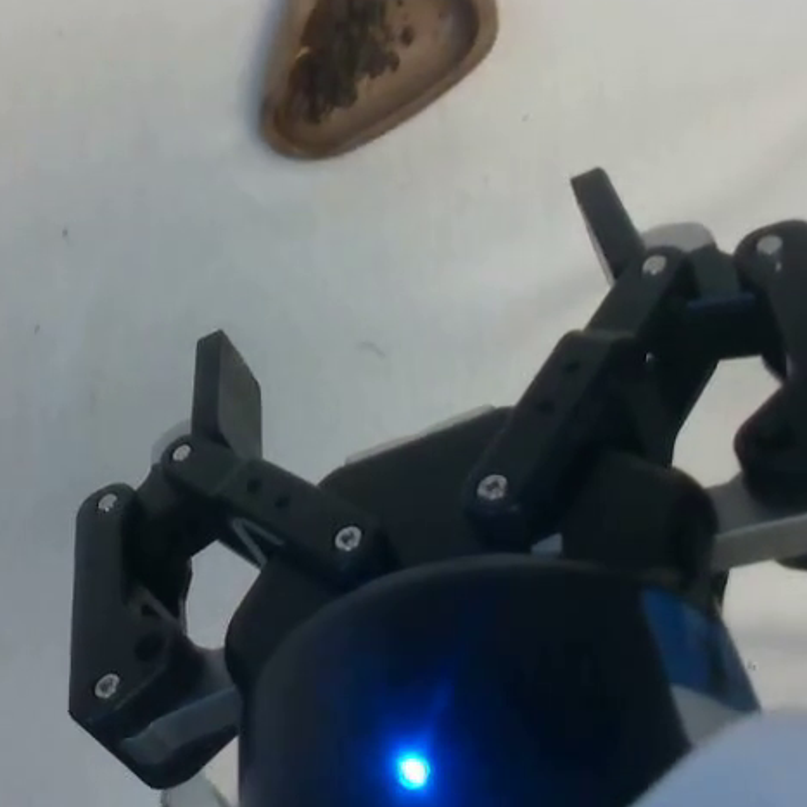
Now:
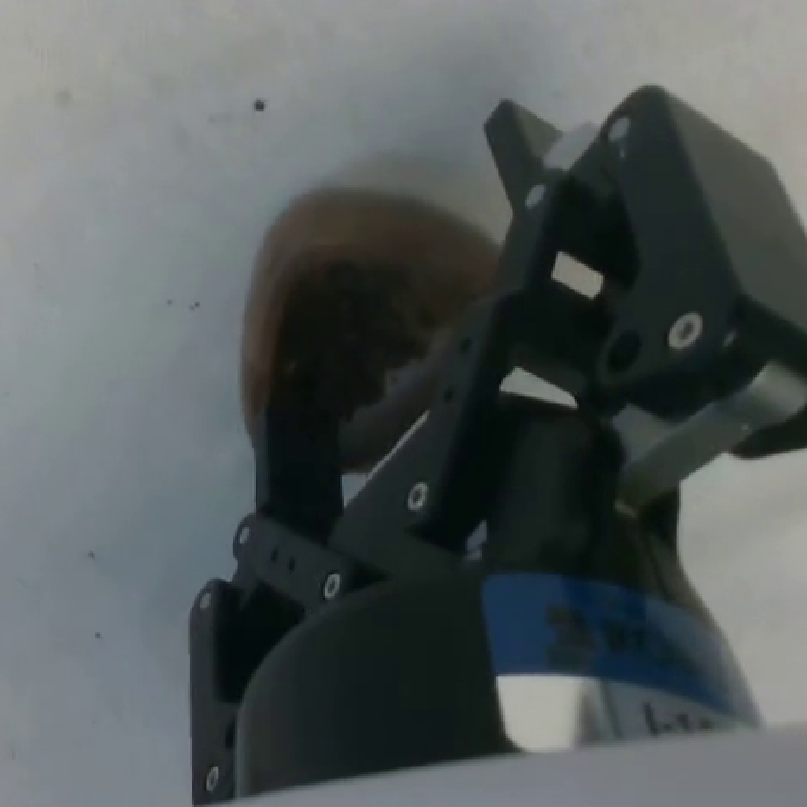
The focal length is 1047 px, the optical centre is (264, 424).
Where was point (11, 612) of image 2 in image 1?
out of view
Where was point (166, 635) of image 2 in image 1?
[98, 343]
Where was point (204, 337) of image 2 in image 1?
[236, 20]
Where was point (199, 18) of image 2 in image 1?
out of view
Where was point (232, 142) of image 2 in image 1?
out of view
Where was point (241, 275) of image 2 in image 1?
out of view
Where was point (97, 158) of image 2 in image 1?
out of view
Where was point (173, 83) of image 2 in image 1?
out of view
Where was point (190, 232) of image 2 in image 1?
out of view
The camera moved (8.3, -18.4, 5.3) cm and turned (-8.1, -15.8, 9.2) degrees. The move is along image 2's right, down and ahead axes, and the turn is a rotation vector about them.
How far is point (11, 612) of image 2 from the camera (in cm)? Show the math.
Same point in image 1: out of view, so can't triangulate
Depth ≈ 40.5 cm
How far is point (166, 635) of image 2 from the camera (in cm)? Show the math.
Same point in image 1: (98, 343)
Lens distortion: small
Corrected for the turn = (98, 343) rotated by (8.1, 15.8, -9.2) degrees = (364, 197)
Shift in y = 197 - 635 = -438 px
Pixels from centre = 197 - 424 = -227 px
Depth = (focal length · move down - pixels from centre · move ahead) / shift = (1047 · (-18.4) - (-227) · 5.3) / (-438) = (-19264.8 - (-1203.1)) / (-438) = -18061.7 / (-438) = 41.2 cm
